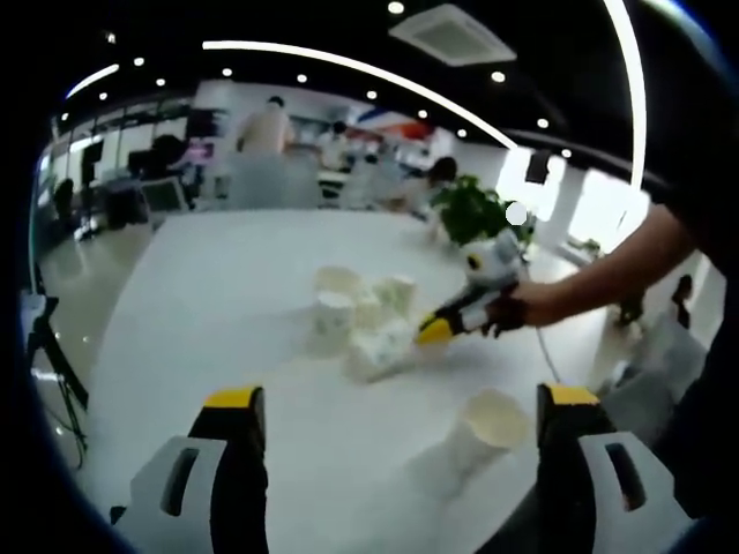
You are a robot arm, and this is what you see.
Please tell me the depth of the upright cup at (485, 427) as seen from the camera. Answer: It's roughly 18.3 centimeters from the lens.
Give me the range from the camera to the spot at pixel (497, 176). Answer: It's 533.7 centimeters away.
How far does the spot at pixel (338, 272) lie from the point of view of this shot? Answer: I'd estimate 39.8 centimeters.
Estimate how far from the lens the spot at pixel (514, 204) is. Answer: 75.4 centimeters.
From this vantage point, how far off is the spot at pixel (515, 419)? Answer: 19.0 centimeters from the camera.
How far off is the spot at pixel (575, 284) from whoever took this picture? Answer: Approximately 27.7 centimeters.
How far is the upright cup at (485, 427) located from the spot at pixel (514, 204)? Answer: It comes to 77.6 centimeters.
